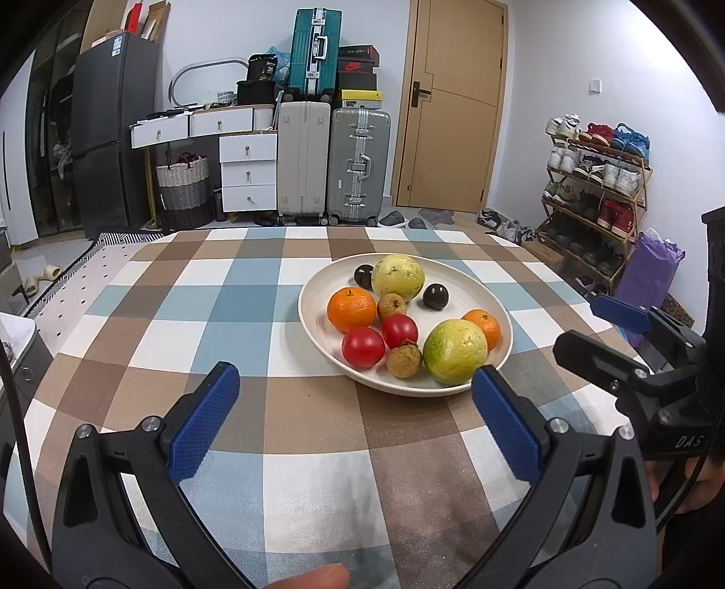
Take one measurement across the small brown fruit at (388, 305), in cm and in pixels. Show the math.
True size ≈ 2.5 cm
Endpoints: (377, 309), (404, 301)
Size in pixels = √((404 − 377)² + (309 − 301)²) = 28 px
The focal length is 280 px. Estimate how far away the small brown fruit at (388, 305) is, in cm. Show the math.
Distance = focal length × true size / size in pixels = 280 × 2.5 / 28 = 25.0 cm
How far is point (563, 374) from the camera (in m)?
0.211
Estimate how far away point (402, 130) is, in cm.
217.2
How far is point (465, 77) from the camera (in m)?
1.950
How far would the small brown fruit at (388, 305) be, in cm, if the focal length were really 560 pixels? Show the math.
Distance = focal length × true size / size in pixels = 560 × 2.5 / 28 = 50.0 cm
